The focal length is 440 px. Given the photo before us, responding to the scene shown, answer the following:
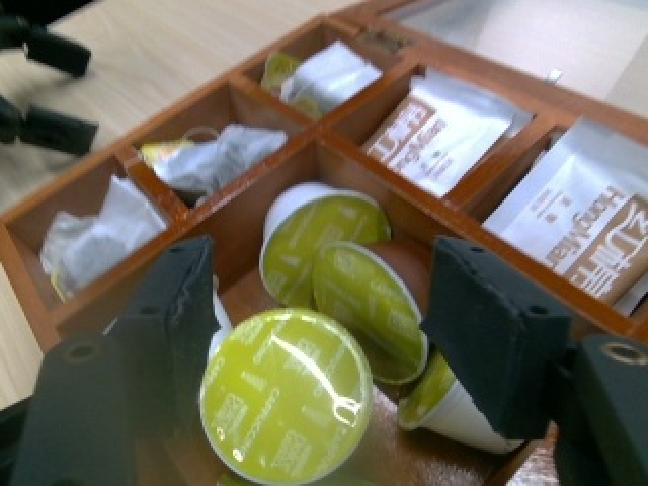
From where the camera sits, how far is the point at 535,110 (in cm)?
17.3

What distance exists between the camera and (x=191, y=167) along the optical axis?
0.174m

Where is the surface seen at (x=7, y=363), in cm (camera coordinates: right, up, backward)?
(-14.6, -5.6, -18.9)

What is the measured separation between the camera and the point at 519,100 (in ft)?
0.583

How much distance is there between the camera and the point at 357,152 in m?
0.172

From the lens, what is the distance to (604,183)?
15.8 cm

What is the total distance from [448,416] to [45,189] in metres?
0.179

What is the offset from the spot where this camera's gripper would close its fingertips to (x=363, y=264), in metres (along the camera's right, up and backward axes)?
(0.014, -0.001, -0.033)

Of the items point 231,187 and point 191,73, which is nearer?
point 231,187

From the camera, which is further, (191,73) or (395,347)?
(191,73)

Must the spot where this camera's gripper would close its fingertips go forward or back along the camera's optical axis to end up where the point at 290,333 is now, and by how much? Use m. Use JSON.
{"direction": "forward", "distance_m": 0.031}

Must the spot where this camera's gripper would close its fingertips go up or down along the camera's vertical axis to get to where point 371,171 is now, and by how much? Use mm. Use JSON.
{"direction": "up", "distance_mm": 33}

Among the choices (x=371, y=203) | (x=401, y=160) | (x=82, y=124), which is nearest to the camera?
(x=371, y=203)

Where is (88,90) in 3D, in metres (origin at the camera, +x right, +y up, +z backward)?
(-0.177, 0.115, -0.314)

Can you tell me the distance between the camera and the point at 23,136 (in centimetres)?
23.8

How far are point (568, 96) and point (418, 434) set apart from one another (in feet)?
0.459

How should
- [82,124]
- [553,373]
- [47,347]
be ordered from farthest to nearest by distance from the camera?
[82,124], [47,347], [553,373]

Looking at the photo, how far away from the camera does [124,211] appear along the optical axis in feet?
0.578

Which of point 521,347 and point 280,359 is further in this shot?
point 280,359

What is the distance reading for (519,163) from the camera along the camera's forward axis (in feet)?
0.542

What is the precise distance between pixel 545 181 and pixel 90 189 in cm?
18.3

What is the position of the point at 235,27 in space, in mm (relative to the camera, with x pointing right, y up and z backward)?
(-69, 169, -339)

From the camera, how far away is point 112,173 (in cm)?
19.1

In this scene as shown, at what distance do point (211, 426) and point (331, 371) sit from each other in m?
0.040

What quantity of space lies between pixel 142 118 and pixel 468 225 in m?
0.234

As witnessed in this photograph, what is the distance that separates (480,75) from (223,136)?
0.368 ft

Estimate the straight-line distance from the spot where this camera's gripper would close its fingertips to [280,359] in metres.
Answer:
0.042
